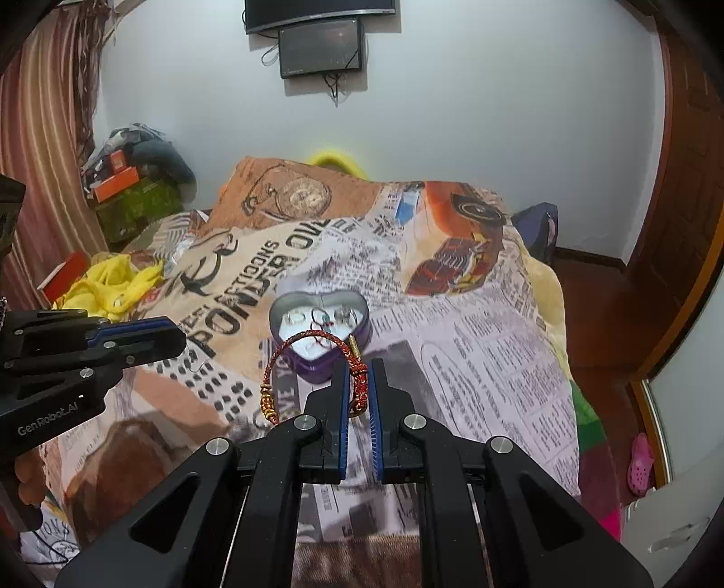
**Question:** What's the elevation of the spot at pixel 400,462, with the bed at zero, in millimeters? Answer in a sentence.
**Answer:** Its height is 126 mm.

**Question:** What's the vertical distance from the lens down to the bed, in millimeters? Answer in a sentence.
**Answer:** It's 201 mm up.

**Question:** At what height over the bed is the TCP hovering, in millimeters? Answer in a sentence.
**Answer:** The tips are 92 mm up.

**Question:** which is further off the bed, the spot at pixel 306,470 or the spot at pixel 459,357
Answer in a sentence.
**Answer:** The spot at pixel 306,470 is higher.

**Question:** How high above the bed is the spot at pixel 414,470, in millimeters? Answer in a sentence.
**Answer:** Its height is 125 mm.

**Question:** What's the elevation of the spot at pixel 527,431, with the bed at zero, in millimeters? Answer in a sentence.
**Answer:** It's 0 mm up.

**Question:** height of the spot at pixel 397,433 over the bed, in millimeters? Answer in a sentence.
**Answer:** It's 123 mm up.

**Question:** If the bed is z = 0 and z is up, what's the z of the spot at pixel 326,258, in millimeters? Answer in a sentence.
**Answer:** It's 15 mm up.

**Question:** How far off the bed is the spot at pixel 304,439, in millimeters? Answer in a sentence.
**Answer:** Its height is 126 mm.

